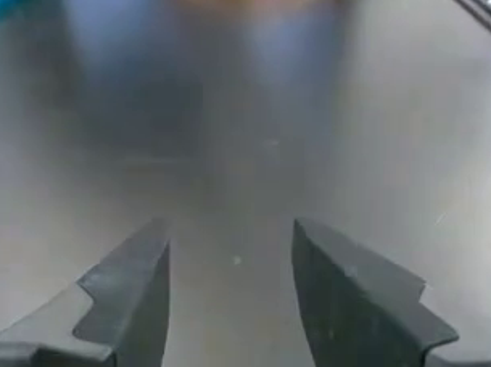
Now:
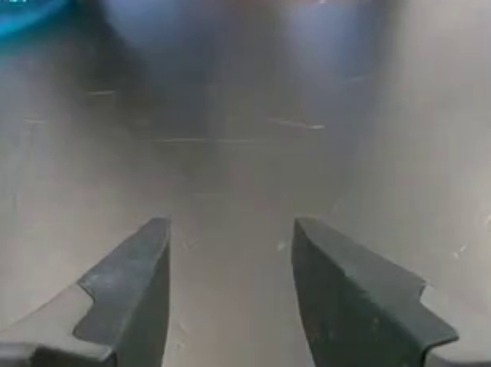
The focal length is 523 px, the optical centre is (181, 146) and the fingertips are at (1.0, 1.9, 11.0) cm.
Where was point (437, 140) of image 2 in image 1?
[390, 151]
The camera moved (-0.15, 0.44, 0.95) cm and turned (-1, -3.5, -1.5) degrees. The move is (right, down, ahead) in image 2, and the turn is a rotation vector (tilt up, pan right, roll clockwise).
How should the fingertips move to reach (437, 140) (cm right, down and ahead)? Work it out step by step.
In image 1: (390, 151)
Lens distortion: small, but the point shifts too little to triangulate reliably
Estimated depth ≈ 25.8 cm
Right of the camera = (x - centre x) × depth / focal length = (437 - 181) × 25.8 / 523 = 12.6 cm
Down from the camera = (y - centre y) × depth / focal length = (140 - 146) × 25.8 / 523 = -0.3 cm
Offset = (right, down, depth) - fingertips = (12.6, -0.3, 25.8) - (1.0, 1.9, 11.0) = (11.6, -2.2, 14.8) cm
Between the fingers? no
